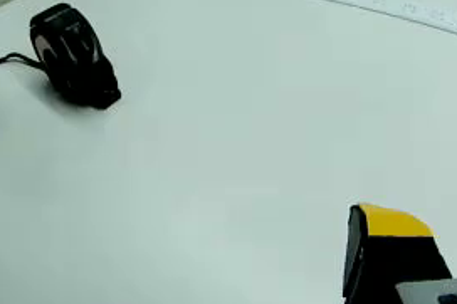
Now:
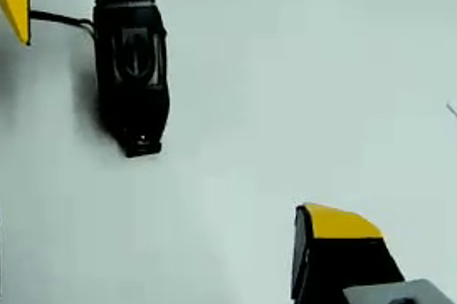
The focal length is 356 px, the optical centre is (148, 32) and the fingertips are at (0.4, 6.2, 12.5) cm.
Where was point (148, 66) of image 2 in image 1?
[90, 43]
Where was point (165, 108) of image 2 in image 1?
[110, 69]
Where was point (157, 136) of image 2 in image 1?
[115, 86]
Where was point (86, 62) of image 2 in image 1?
[37, 78]
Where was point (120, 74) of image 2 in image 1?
[75, 56]
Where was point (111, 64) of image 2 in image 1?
[67, 52]
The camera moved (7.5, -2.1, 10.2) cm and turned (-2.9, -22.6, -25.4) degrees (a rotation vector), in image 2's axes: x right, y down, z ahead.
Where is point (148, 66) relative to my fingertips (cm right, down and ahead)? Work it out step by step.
Same point in image 1: (90, 43)
Lens distortion: small
Without the rotation = (90, 43) rotated by (2.9, 22.6, 25.4) degrees = (233, 30)
Shift in x = 233 − 148 = 85 px
Pixels from centre = 233 − 148 = 85 px
Depth = (focal length × move right − pixels from centre × move ahead) ÷ shift = (356 × 7.5 − 85 × 10.2) ÷ 85 = (2670 − 867) ÷ 85 = 1803 ÷ 85 = 21.2 cm
Right of the camera = (x − centre x) × depth ÷ focal length = (148 − 148) × 21.2 ÷ 356 = 0.0 cm
Down from the camera = (y − centre y) × depth ÷ focal length = (66 − 32) × 21.2 ÷ 356 = 2.0 cm
Offset = (right, down, depth) − fingertips = (0.0, 2.0, 21.2) − (0.4, 6.2, 12.5) = (-0.4, -4.2, 8.7) cm
Between the fingers? no
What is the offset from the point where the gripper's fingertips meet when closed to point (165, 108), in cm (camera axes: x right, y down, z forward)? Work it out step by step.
Same point in image 1: (110, 69)
Lens distortion: small
Without the rotation = (110, 69) rotated by (2.9, 22.6, 25.4) degrees = (240, 63)
Shift in x = 240 − 165 = 75 px
Pixels from centre = 240 − 148 = 92 px
Depth = (focal length × move right − pixels from centre × move ahead) ÷ shift = (356 × 7.5 − 92 × 10.2) ÷ 75 = (2670 − 938.4) ÷ 75 = 1731.6 ÷ 75 = 23.1 cm
Right of the camera = (x − centre x) × depth ÷ focal length = (165 − 148) × 23.1 ÷ 356 = 1.1 cm
Down from the camera = (y − centre y) × depth ÷ focal length = (108 − 32) × 23.1 ÷ 356 = 4.9 cm
Offset = (right, down, depth) − fingertips = (1.1, 4.9, 23.1) − (0.4, 6.2, 12.5) = (0.7, -1.3, 10.6) cm
Between the fingers? no
